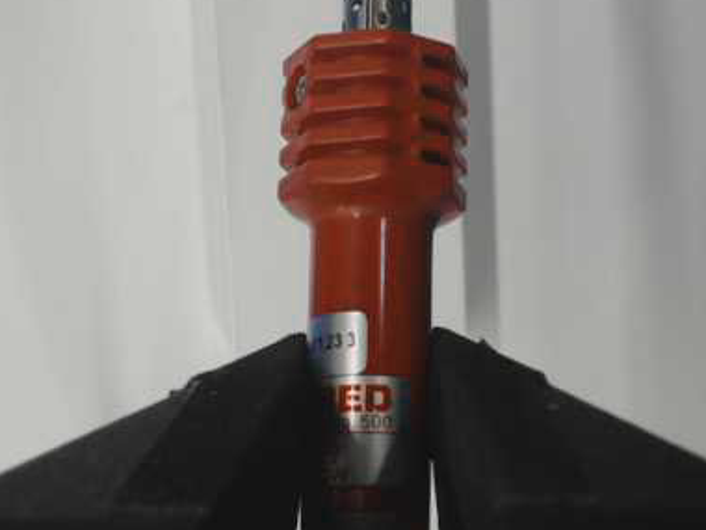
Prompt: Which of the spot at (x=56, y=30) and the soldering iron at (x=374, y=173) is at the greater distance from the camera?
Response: Checking the spot at (x=56, y=30) against the soldering iron at (x=374, y=173), the farther from the camera turns out to be the spot at (x=56, y=30).

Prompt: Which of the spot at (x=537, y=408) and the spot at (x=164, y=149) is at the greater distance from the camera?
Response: Checking the spot at (x=537, y=408) against the spot at (x=164, y=149), the farther from the camera turns out to be the spot at (x=164, y=149).

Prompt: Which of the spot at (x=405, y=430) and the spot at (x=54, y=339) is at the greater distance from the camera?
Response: Checking the spot at (x=405, y=430) against the spot at (x=54, y=339), the farther from the camera turns out to be the spot at (x=54, y=339).

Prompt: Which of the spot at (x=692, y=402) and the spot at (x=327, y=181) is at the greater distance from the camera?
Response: Checking the spot at (x=692, y=402) against the spot at (x=327, y=181), the farther from the camera turns out to be the spot at (x=692, y=402).

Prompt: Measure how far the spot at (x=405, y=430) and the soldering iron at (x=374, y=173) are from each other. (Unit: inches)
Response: Measured point to point, the spot at (x=405, y=430) and the soldering iron at (x=374, y=173) are 1.3 in apart.

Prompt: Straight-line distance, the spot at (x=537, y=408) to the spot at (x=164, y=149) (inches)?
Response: The vector from the spot at (x=537, y=408) to the spot at (x=164, y=149) has a length of 7.8 in.

